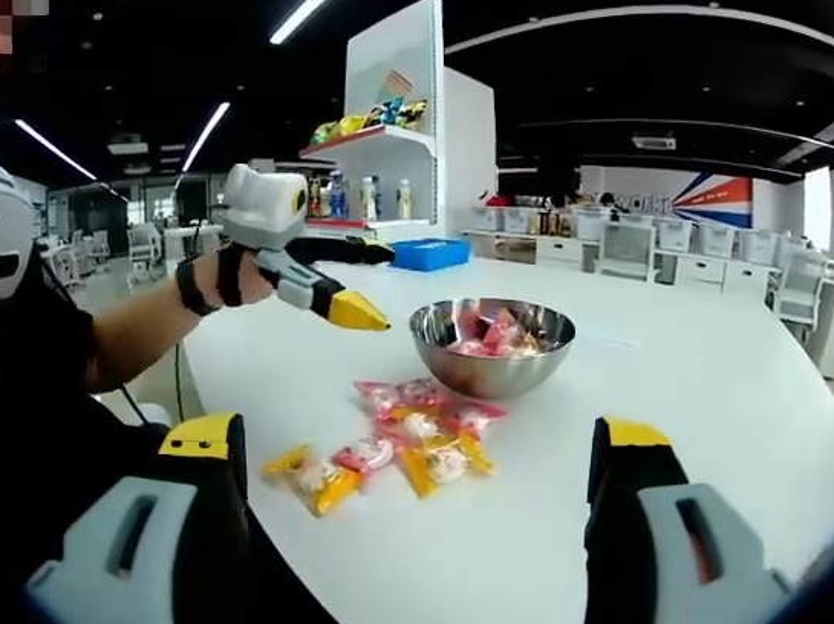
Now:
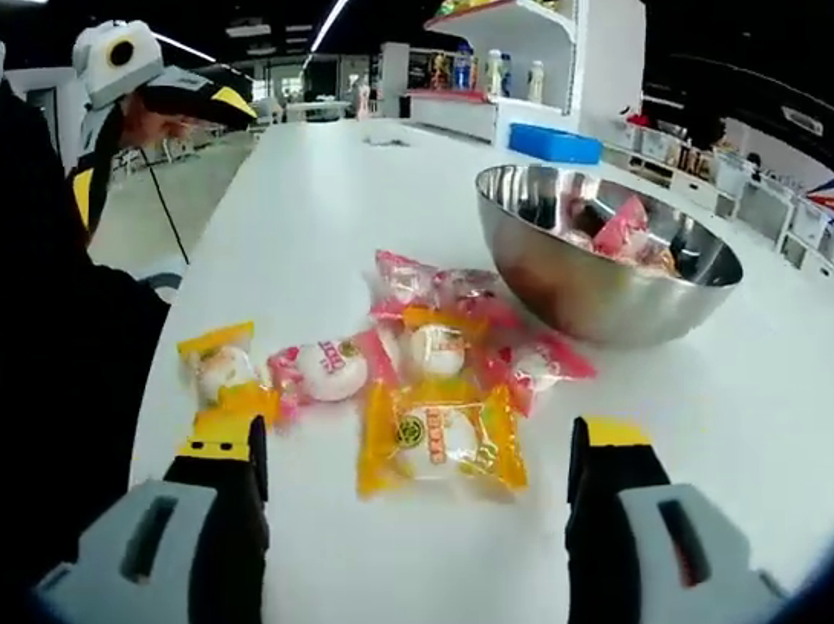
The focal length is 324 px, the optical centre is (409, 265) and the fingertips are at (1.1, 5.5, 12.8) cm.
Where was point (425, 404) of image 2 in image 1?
[431, 449]
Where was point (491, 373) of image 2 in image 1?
[454, 426]
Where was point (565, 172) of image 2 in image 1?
[456, 299]
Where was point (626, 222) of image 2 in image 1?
[501, 325]
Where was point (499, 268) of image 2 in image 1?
[434, 375]
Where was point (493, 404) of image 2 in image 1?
[462, 439]
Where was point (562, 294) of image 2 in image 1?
[472, 381]
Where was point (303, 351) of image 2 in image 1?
[354, 446]
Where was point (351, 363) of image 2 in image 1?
[384, 443]
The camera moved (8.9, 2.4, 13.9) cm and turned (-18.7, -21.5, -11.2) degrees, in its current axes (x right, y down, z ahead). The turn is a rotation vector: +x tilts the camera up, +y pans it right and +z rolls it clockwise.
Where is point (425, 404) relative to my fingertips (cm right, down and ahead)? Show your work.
Match in image 1: (431, 449)
Lens distortion: too large to triangulate
Depth: about 14.0 cm
Right of the camera: about 0.7 cm
Down from the camera: about 6.4 cm
Offset = (right, down, depth) - fingertips = (0.7, 6.4, 14.0) - (1.1, 5.5, 12.8) = (-0.4, 0.9, 1.2) cm
Between the fingers? maybe
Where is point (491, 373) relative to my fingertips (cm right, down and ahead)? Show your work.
Match in image 1: (454, 426)
Lens distortion: too large to triangulate
Depth: about 15.5 cm
Right of the camera: about 4.2 cm
Down from the camera: about 5.5 cm
Offset = (right, down, depth) - fingertips = (4.2, 5.5, 15.5) - (1.1, 5.5, 12.8) = (3.1, 0.0, 2.7) cm
Between the fingers? no
